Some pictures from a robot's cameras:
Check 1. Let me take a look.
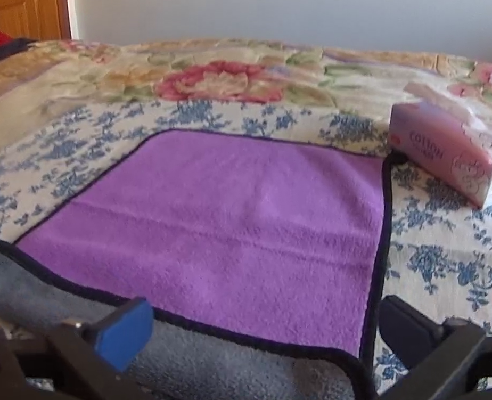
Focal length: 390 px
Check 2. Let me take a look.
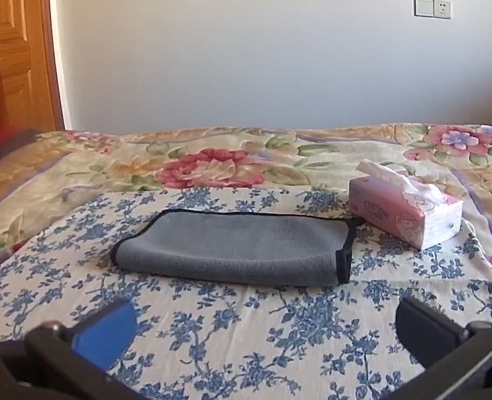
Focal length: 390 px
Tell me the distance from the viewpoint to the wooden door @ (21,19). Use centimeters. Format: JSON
{"answer_cm": 163.3}
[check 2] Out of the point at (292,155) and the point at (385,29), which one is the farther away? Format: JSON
{"answer": "point at (385,29)"}
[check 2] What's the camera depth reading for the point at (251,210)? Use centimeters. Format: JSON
{"answer_cm": 65.0}
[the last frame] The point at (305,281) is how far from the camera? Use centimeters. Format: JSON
{"answer_cm": 42.4}
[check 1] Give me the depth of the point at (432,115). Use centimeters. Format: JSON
{"answer_cm": 38.7}
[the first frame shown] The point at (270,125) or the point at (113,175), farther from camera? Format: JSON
{"answer": "point at (270,125)"}
